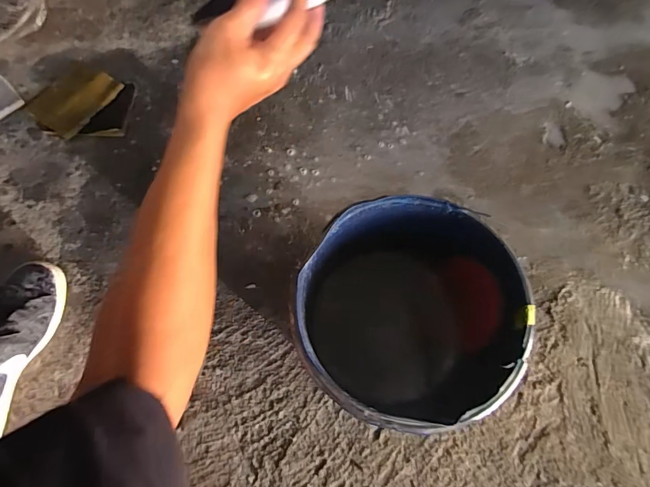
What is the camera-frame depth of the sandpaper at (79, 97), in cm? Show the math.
Opposite edges: (25, 103), (132, 103)
True span parallel to the image plane ≈ 19.4 cm
Span in pixels = 132 - 25 = 107 px
Focal length ≈ 380 px
Distance = focal length · true span / span in pixels = 380 · 19.4 / 107 = 68.9 cm
